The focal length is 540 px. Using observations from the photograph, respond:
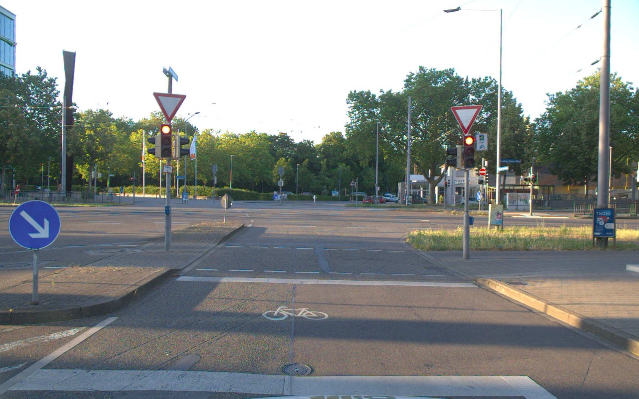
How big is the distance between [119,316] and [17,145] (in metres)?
61.1

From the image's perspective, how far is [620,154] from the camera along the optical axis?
201 feet

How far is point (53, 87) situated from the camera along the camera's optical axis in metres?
70.1

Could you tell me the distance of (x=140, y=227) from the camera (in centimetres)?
2265

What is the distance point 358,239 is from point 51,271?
10.7 meters

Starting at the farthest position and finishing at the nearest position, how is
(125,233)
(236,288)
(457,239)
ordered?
(125,233) > (457,239) > (236,288)

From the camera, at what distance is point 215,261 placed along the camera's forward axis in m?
12.5

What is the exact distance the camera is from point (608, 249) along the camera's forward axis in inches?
655

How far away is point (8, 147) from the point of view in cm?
6159

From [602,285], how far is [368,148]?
57136 millimetres

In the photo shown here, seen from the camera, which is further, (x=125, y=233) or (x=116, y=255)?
(x=125, y=233)

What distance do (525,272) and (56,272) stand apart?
29.9 ft

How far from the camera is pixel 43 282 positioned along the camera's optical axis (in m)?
8.54

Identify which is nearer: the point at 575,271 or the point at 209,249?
the point at 575,271

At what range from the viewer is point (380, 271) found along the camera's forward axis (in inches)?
464

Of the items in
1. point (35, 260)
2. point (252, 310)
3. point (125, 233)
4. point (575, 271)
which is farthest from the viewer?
point (125, 233)

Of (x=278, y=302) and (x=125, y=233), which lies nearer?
(x=278, y=302)

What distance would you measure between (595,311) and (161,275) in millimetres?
6830

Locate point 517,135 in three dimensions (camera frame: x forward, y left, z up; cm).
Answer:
(5929, -2125, 643)

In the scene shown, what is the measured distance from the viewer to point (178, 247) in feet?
48.5

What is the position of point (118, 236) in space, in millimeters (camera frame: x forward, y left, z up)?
(18617, 7131, -1337)

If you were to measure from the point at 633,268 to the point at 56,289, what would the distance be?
11082mm

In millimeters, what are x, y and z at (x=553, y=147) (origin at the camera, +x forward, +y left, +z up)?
(71181, -30335, 6203)
